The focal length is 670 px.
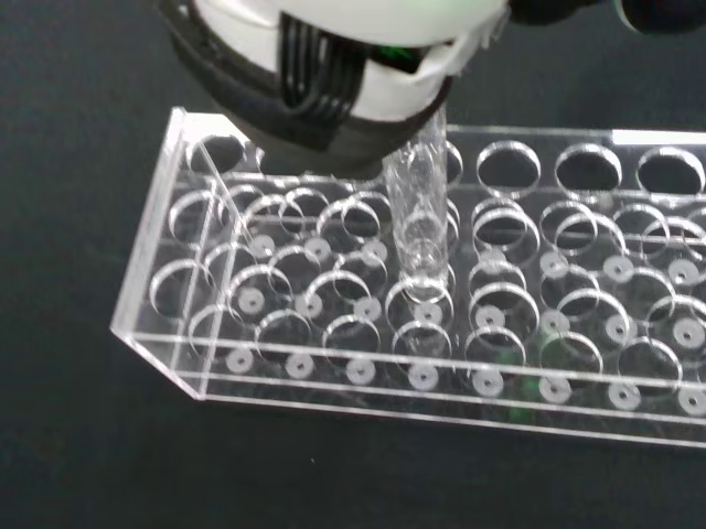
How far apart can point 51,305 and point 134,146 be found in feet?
0.276

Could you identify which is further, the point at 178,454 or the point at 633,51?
the point at 633,51

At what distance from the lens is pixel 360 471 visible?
0.246 meters

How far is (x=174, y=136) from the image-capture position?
0.743 feet

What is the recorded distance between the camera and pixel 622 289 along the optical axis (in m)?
0.261

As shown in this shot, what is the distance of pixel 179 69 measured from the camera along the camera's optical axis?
339mm

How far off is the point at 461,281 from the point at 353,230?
0.164 ft

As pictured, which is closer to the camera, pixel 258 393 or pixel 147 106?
pixel 258 393

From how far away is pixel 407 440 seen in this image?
249 mm

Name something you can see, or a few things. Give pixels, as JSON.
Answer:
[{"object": "test tube", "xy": [423, 209]}]

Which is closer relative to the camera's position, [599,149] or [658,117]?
[599,149]

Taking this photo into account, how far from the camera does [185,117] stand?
0.231m

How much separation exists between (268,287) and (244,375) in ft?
0.121

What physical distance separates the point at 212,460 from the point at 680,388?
0.566 feet

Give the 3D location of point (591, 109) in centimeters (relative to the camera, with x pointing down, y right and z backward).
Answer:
(-7.0, 10.5, -30.3)

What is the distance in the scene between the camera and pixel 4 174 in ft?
1.051

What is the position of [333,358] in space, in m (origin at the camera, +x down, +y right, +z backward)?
(0.036, -0.009, -0.262)

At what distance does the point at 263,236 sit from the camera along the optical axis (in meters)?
0.281
